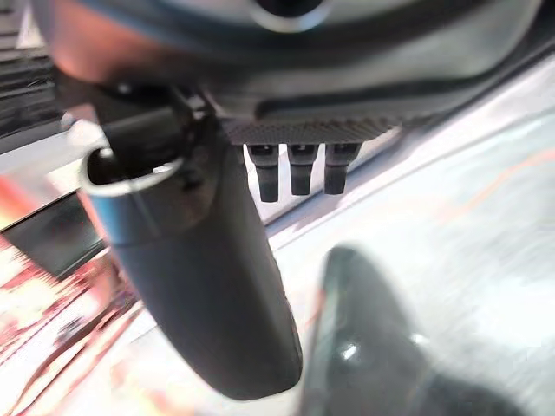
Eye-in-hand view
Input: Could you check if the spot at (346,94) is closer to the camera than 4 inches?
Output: yes
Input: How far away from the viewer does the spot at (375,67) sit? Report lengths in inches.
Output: around 1.8 inches
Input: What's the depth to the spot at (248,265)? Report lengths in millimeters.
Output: around 66 millimeters
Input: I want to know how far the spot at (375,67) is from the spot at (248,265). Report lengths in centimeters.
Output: around 5.0 centimeters
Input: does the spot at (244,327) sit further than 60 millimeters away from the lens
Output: yes
